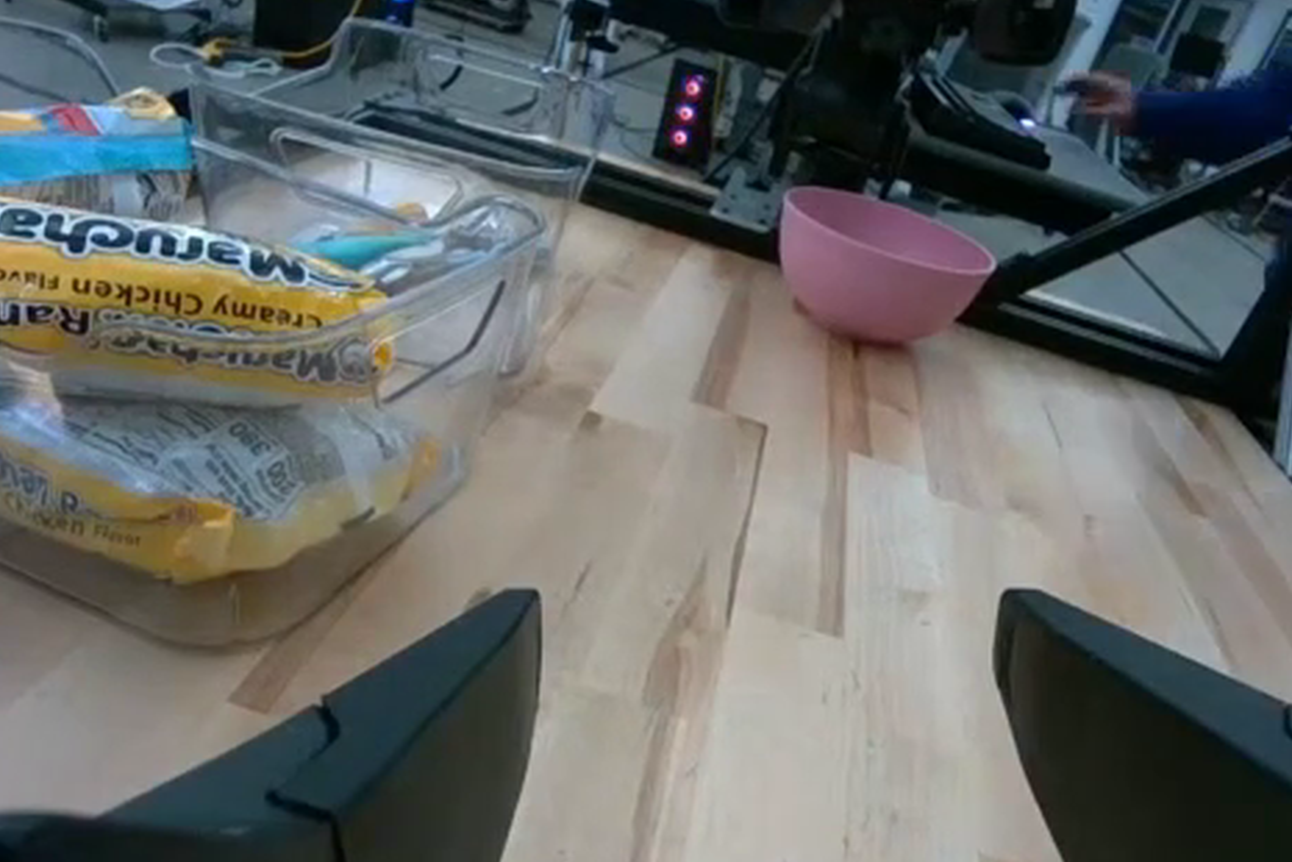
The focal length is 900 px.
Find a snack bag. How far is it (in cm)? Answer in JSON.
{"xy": [90, 290], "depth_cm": 21.7}
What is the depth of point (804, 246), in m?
0.579
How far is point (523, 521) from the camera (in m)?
0.346
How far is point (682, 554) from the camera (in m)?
0.355
